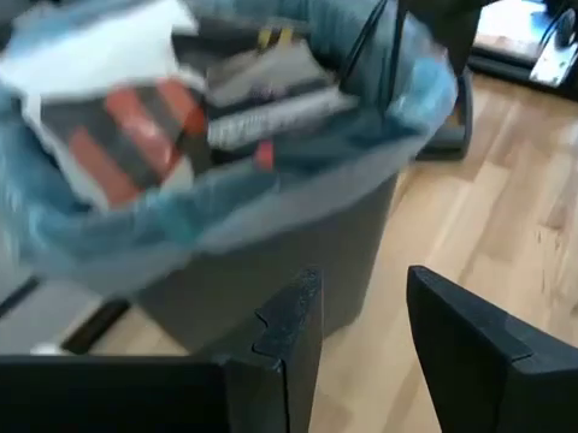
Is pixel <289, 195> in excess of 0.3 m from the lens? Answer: no
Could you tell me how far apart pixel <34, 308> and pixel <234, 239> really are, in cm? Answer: 163.3 cm
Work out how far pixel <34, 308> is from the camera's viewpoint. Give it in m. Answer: 1.499 m
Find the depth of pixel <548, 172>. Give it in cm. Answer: 53.5 cm
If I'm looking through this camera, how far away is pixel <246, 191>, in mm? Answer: 174 mm
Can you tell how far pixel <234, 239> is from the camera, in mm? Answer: 181 mm
